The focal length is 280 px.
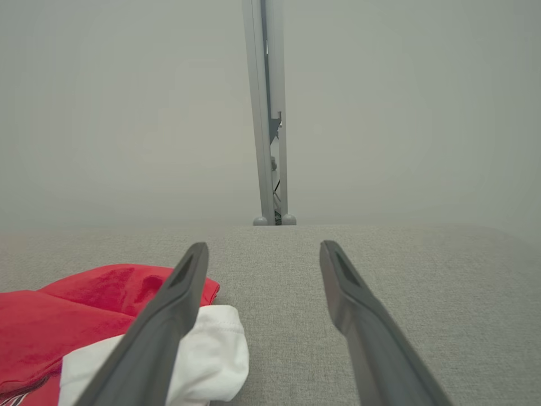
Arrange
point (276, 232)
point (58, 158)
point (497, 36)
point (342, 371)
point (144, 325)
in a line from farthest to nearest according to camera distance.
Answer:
point (58, 158) > point (497, 36) > point (276, 232) > point (342, 371) > point (144, 325)

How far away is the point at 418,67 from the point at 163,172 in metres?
0.619

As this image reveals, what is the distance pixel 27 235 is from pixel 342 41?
702 millimetres

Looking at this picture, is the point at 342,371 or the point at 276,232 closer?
the point at 342,371

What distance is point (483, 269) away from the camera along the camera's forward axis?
32.0 centimetres

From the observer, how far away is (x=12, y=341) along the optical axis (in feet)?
0.636

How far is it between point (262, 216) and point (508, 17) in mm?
649

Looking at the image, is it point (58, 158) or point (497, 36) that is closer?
point (497, 36)

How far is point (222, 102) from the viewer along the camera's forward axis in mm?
641

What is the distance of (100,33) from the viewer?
59.0 centimetres

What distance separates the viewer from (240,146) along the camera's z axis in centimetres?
67.8

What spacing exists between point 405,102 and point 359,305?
0.655 m

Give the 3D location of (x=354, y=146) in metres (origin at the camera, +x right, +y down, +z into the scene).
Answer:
(0.193, -0.131, 0.668)

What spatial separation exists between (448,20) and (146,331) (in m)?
0.726

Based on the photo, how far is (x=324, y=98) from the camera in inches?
24.85

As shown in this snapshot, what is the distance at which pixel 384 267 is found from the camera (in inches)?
12.93

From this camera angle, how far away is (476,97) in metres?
0.608

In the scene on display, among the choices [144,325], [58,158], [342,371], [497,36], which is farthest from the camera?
[58,158]

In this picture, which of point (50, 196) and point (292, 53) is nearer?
point (292, 53)

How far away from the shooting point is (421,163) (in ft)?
2.212

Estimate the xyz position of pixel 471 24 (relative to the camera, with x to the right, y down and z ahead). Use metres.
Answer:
(0.386, -0.342, 0.558)

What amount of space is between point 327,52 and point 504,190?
1.765 feet

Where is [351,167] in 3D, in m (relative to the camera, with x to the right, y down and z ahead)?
(0.195, -0.085, 0.689)
